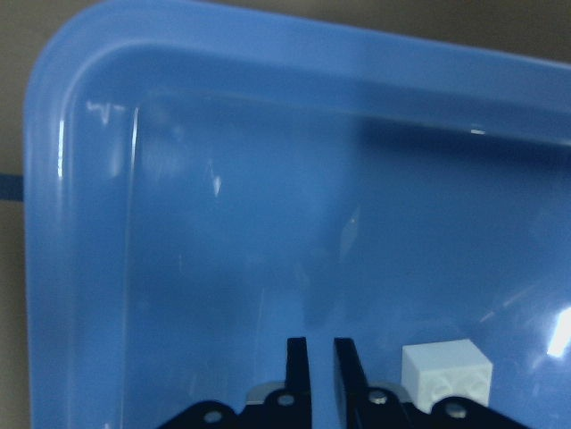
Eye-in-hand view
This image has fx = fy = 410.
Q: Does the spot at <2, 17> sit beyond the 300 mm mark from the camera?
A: No.
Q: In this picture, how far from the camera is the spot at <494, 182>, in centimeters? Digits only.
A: 17.1
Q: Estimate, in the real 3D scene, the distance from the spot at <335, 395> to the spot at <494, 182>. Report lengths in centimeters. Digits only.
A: 11.7
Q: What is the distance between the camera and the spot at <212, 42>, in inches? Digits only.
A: 4.6
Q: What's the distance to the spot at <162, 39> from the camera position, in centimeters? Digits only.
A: 11.6
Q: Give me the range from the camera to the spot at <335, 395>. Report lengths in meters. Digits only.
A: 0.190
